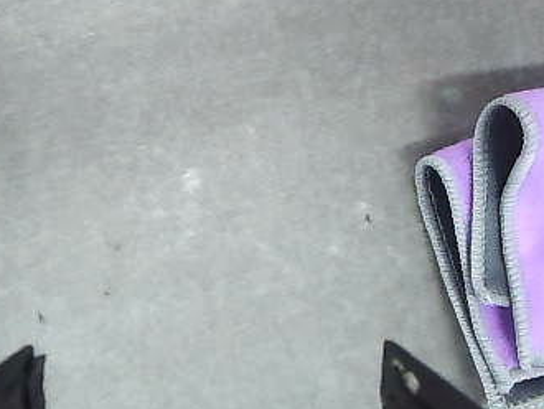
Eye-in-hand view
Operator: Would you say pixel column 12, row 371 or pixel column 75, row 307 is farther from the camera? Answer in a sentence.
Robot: For pixel column 12, row 371 versus pixel column 75, row 307, the deeper object is pixel column 75, row 307.
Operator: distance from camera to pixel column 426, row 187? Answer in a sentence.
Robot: Relative to the camera, pixel column 426, row 187 sits at a depth of 0.343 metres.
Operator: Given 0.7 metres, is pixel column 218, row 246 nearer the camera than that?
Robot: Yes
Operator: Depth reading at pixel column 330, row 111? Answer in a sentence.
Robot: Pixel column 330, row 111 has a depth from the camera of 0.344 metres.
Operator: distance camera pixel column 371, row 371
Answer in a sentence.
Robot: The distance from the camera to pixel column 371, row 371 comes out to 0.335 metres.
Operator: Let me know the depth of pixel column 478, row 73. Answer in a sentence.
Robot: The range from the camera to pixel column 478, row 73 is 0.359 metres.
